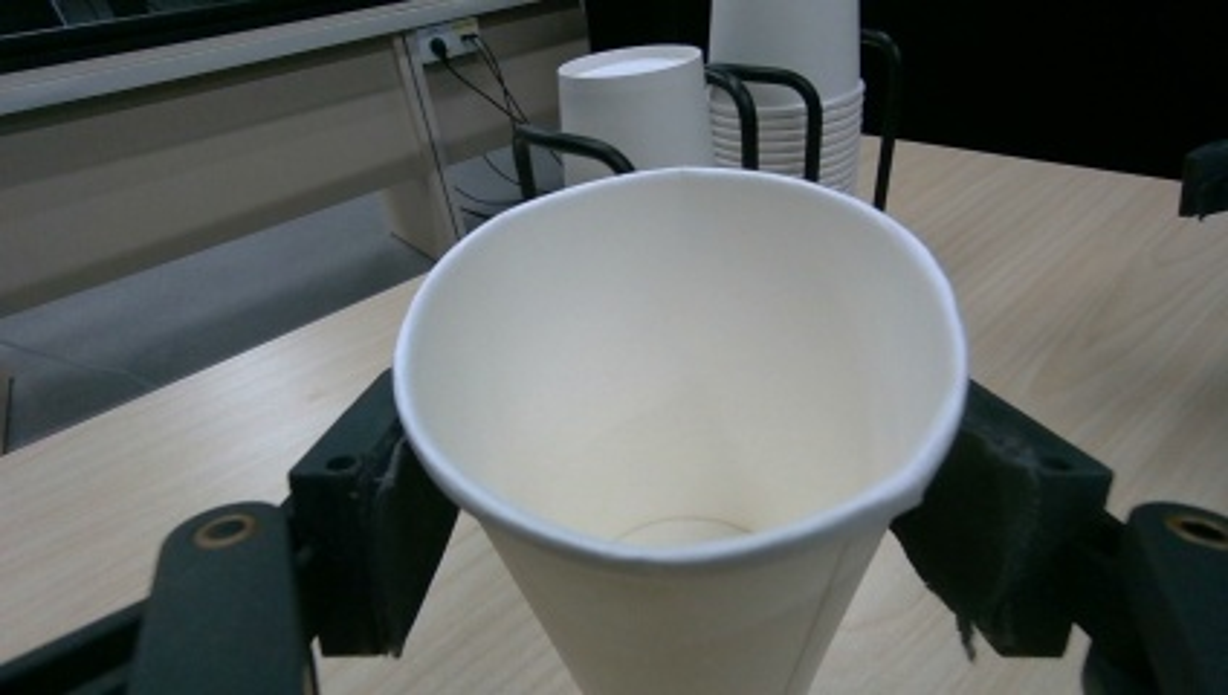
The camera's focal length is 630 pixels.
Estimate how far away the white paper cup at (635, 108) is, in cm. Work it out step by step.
Actual size ~ 5.5 cm
Opposite edges: (559, 116), (706, 102)
Size in pixels = sqrt((706 - 559)**2 + (116 - 102)**2) = 148 px
Depth = focal length * actual size / size in pixels = 630 * 5.5 / 148 = 23.4 cm
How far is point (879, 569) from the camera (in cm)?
20.8
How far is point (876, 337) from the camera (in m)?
0.08
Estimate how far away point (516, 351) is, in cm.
9.3
